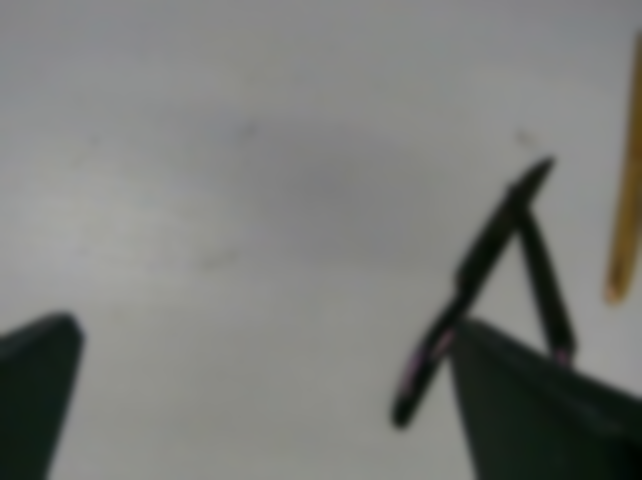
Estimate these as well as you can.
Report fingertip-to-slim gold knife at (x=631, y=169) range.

approx. 397mm

